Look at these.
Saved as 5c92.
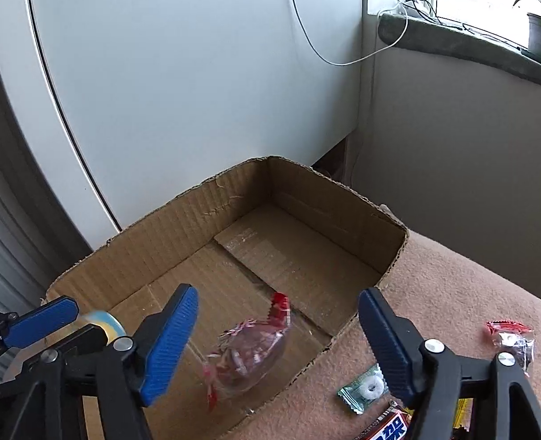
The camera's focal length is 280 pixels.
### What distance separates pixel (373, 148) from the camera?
around 27.3 inches

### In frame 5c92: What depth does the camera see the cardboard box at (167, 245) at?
around 9.4 inches

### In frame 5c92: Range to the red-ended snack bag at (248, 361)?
around 5.5 inches

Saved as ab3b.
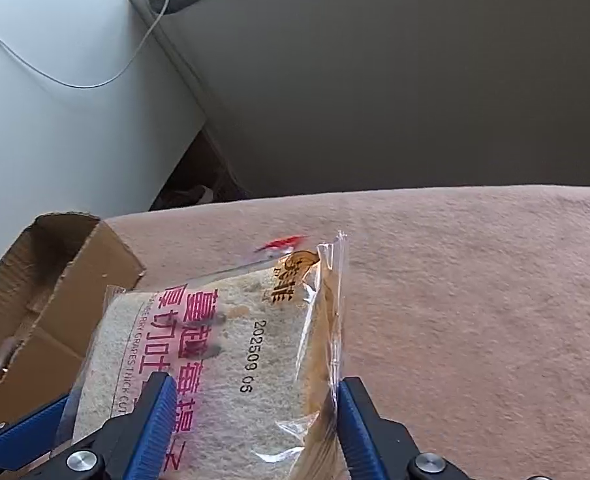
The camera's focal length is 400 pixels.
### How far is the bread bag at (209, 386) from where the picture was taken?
around 4.3 inches

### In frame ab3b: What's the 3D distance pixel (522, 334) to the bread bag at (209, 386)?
around 6.3 inches

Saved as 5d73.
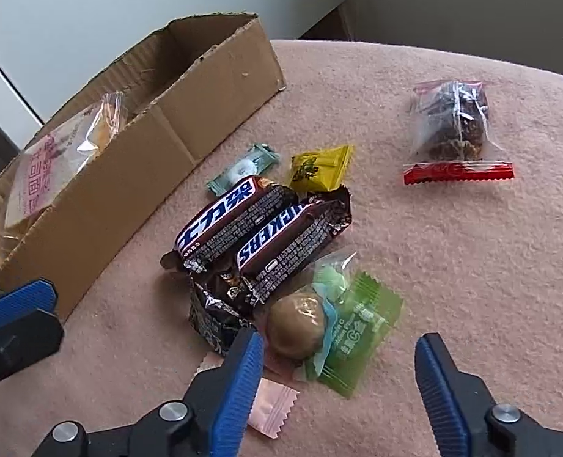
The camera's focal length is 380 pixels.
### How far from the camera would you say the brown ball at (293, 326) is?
around 5.6 inches

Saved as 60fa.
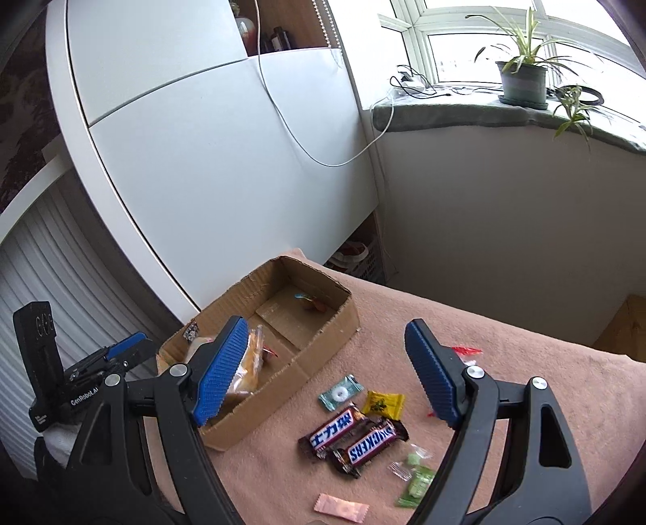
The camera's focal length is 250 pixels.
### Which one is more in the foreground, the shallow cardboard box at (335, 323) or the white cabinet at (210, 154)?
the shallow cardboard box

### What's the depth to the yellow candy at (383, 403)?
around 8.4 inches

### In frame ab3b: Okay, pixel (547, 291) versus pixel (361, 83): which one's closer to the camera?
pixel (547, 291)

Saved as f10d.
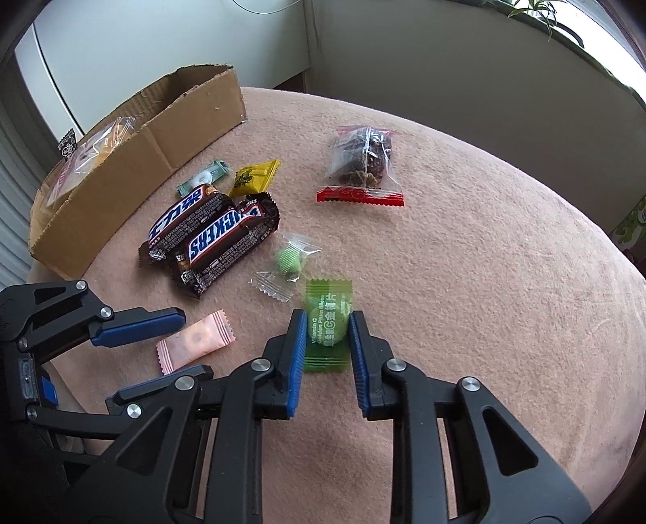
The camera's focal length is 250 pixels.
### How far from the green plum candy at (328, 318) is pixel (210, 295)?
around 2.8 inches

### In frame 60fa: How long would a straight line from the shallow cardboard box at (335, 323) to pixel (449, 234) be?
around 22.8 inches

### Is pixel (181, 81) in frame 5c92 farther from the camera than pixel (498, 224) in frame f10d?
yes

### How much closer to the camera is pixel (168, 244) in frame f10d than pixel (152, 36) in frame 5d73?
7.9 inches

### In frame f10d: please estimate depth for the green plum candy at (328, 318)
around 4.6 inches

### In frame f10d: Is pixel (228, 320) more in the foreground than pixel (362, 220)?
yes

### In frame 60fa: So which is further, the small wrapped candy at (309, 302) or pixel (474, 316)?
the small wrapped candy at (309, 302)

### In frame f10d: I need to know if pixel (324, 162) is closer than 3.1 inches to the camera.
no

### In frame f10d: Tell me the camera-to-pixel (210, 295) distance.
around 5.3 inches

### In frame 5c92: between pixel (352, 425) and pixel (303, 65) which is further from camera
pixel (303, 65)

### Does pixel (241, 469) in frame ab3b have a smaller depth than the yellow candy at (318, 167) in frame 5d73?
yes

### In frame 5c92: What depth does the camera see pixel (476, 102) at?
around 16.7 inches

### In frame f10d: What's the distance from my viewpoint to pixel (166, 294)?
around 5.4 inches

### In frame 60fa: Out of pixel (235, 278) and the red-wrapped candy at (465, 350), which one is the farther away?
pixel (235, 278)

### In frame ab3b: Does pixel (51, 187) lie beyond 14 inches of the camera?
yes

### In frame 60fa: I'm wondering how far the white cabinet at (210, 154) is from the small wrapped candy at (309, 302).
around 11.3 inches

